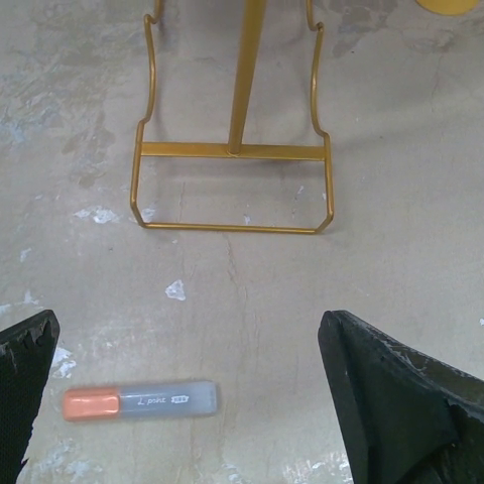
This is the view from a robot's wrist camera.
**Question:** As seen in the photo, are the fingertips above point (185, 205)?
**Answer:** no

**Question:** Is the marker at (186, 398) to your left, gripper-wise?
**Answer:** yes

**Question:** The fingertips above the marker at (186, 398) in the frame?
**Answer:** yes

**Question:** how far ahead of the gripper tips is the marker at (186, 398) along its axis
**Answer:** about 5.4 cm

